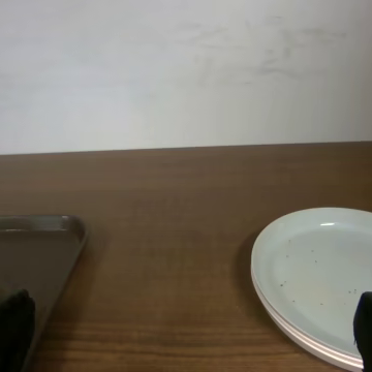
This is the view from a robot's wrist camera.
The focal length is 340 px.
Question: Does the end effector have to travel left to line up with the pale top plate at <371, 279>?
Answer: No

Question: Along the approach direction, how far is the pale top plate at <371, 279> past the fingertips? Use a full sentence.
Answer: Along the gripper's pointing direction, the pale top plate at <371, 279> lies ahead of the fingertips by 7.0 in.

